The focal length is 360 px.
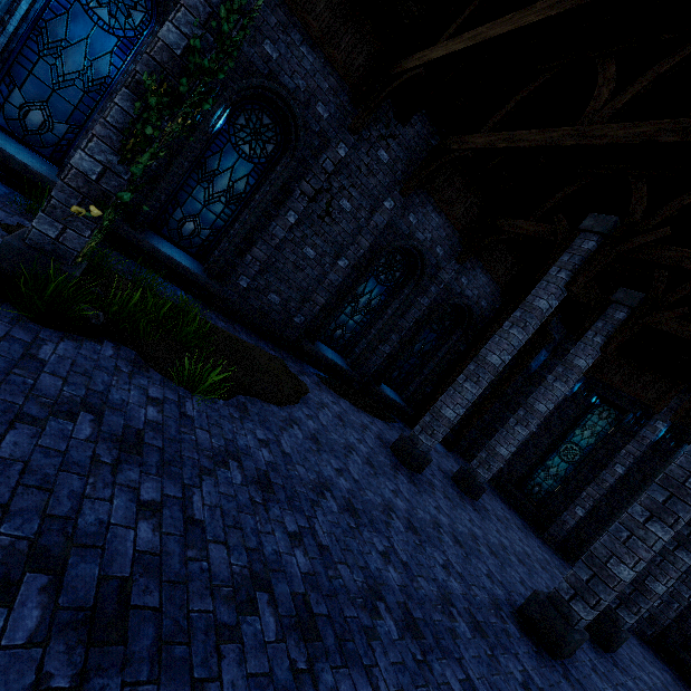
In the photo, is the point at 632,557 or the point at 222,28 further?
the point at 632,557

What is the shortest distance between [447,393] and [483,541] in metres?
3.26

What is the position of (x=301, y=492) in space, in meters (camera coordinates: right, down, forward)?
(-0.54, 1.82, 4.43)

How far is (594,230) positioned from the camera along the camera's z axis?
26.0ft

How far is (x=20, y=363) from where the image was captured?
3.12 metres

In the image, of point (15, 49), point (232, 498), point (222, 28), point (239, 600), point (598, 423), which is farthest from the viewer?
point (598, 423)

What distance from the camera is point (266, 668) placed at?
7.65 feet

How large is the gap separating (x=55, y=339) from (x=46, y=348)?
24 centimetres

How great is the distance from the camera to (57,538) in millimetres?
2148

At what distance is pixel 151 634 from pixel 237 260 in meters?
7.63

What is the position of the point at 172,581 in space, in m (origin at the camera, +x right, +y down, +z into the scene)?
(-1.16, 1.58, 2.40)

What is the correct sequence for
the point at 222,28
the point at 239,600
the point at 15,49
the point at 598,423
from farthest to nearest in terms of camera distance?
the point at 598,423 > the point at 15,49 > the point at 222,28 > the point at 239,600

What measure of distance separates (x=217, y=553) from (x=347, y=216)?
26.8ft

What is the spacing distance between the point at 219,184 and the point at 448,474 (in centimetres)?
1009

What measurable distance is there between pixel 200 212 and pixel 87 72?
289cm

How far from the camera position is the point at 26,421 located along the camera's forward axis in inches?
105

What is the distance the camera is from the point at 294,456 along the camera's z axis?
5.12m

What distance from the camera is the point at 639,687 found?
6654 millimetres

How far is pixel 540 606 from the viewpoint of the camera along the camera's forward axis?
5.55 metres

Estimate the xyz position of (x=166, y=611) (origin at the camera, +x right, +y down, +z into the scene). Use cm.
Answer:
(-111, 165, 222)

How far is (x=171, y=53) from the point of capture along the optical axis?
3709mm

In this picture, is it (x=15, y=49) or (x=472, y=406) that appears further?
(x=472, y=406)

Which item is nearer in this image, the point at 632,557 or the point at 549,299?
the point at 632,557
